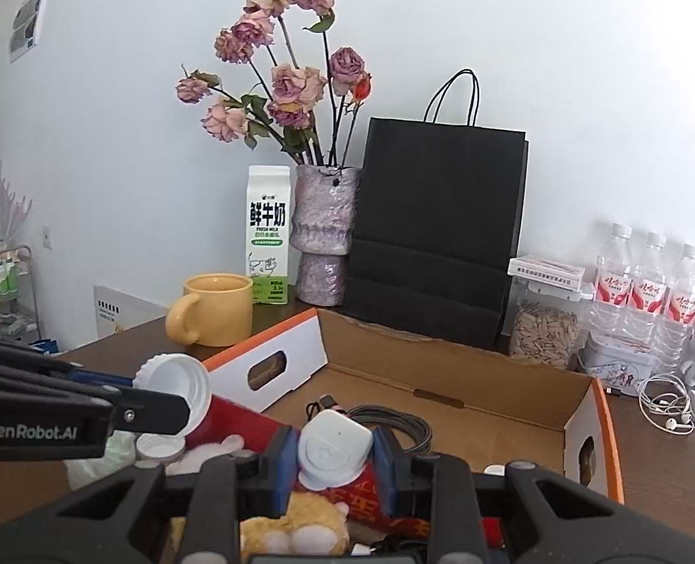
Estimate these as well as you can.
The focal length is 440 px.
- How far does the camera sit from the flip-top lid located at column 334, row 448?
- Approximately 13.8 cm.
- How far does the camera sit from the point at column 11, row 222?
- Approximately 157.8 cm.
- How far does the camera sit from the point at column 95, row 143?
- Approximately 116.6 cm.
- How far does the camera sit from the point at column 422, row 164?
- Approximately 63.5 cm.
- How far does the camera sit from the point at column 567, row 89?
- Approximately 59.7 cm.
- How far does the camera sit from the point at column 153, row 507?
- Approximately 7.1 cm.
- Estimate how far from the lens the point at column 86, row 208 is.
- Approximately 123.6 cm.
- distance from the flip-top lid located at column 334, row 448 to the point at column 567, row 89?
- Approximately 69.6 cm.
